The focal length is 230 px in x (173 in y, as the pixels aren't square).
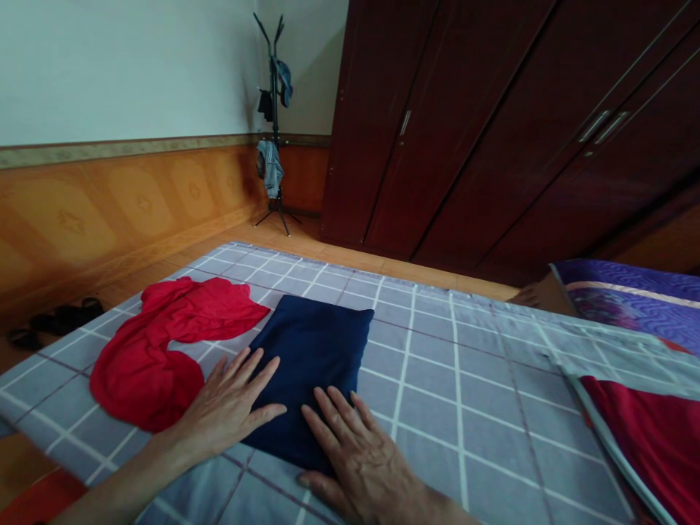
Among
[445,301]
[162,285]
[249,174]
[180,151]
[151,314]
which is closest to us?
[151,314]

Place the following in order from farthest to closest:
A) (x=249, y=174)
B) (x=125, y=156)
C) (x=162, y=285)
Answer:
(x=249, y=174), (x=125, y=156), (x=162, y=285)

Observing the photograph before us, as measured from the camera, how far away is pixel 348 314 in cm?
43.9

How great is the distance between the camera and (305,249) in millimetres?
1845

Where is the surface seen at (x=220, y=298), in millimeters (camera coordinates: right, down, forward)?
(-242, 93, 389)

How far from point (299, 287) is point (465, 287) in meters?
1.347

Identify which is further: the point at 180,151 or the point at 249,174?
the point at 249,174

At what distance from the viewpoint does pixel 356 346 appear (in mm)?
379

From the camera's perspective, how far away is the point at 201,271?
1.629 ft

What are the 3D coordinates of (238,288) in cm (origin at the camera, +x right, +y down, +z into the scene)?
(-22.9, 7.2, 43.4)

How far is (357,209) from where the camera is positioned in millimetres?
1630

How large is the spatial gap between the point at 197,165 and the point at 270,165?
1.657 feet

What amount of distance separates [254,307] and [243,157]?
6.280 ft

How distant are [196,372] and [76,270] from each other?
1.489 meters

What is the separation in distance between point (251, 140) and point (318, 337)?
217.2 centimetres

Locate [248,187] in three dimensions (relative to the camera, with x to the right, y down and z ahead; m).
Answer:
(-0.902, -0.890, 1.862)

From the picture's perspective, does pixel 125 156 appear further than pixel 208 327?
Yes

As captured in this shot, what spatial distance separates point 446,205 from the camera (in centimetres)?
148.0

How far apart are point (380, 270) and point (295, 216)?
1165mm

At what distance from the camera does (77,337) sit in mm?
309

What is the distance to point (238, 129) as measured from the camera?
1.557 metres

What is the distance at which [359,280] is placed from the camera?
0.557m

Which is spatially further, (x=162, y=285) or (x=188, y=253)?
(x=188, y=253)
